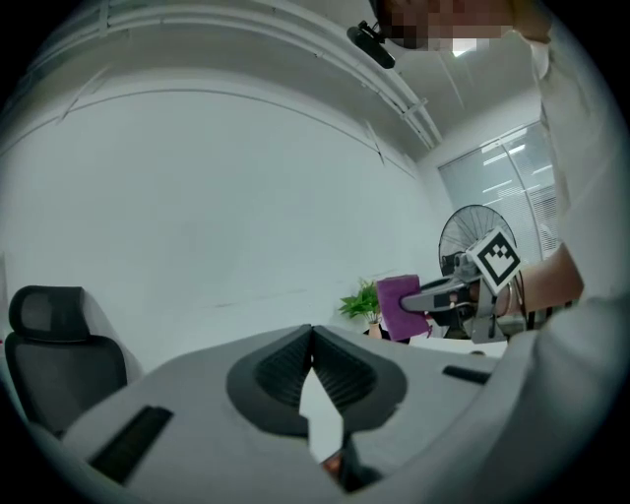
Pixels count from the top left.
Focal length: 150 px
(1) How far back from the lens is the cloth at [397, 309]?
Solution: 21.7 cm.
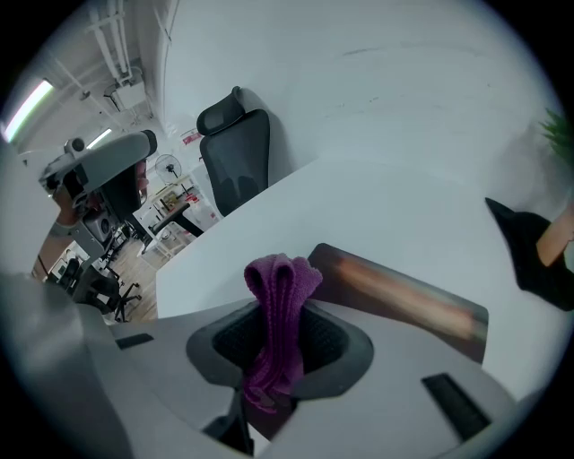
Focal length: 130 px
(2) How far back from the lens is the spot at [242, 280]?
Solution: 17.2 cm.
